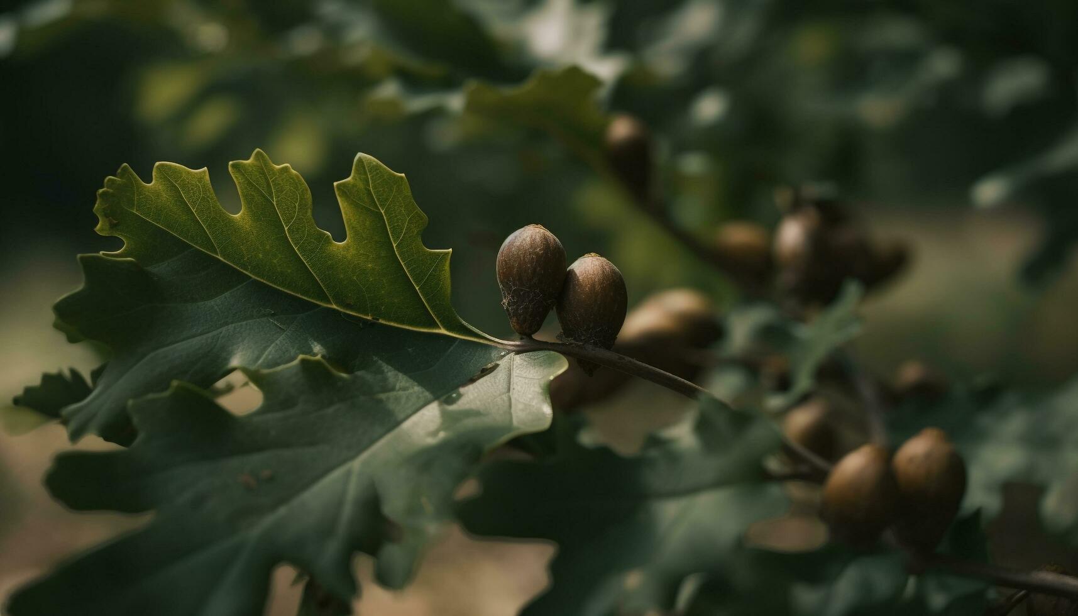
### How wide should I open the fingers to get around the acorn stem at column 643, row 373?
Approx. 0.3 cm

### Work out how long the pair of acorn at column 896, row 490 is.
Approx. 3.3 cm

### distance camera the green oak leaf at column 248, row 281
Approx. 26.9 cm

### What's the distance between the pair of acorn at column 896, row 490 and the acorn stem at column 643, row 373?
Approx. 7.8 cm

### The acorn stem at column 643, row 373 and the pair of acorn at column 896, row 490: which is further from the camera?
The pair of acorn

